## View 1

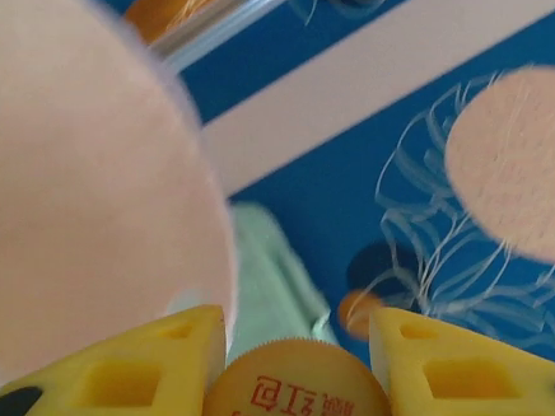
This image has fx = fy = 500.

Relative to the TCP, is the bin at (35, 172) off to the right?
no
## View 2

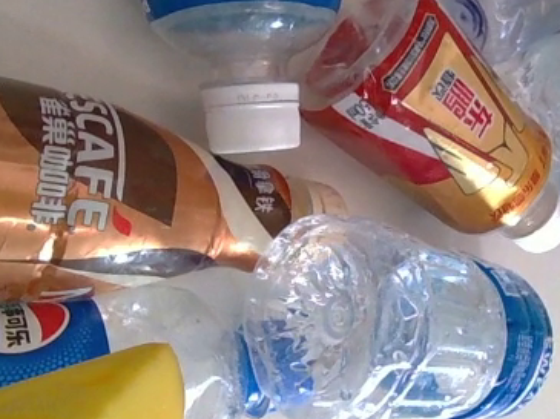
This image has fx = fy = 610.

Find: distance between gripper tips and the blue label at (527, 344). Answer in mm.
about 142 mm
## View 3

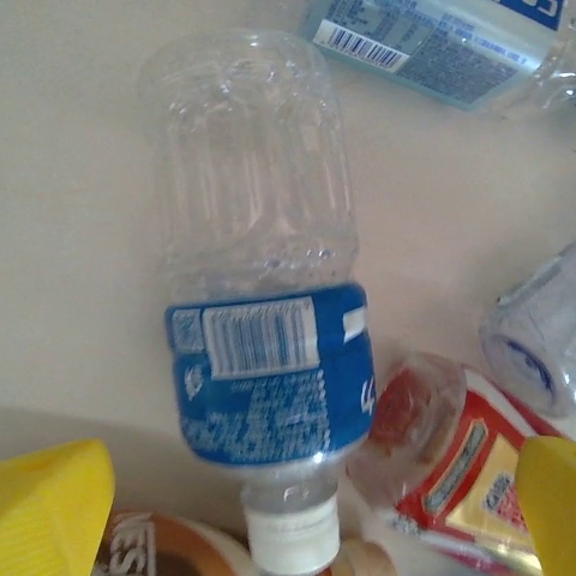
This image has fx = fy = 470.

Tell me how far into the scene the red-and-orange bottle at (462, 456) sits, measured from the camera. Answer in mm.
about 140 mm
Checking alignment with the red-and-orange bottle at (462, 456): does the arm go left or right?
right
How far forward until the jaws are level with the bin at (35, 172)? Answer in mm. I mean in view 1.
about 267 mm
